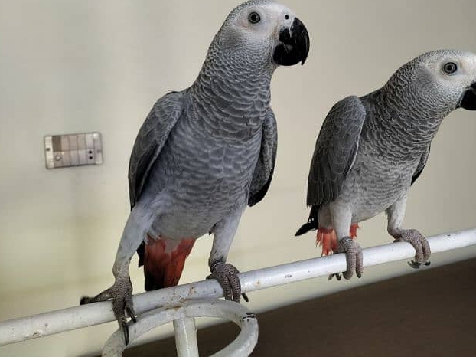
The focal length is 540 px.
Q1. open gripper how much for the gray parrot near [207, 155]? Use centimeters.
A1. 11.6 centimetres

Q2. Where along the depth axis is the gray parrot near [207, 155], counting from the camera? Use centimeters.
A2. 44.7 centimetres

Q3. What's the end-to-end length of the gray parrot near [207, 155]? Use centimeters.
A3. 31.0 centimetres

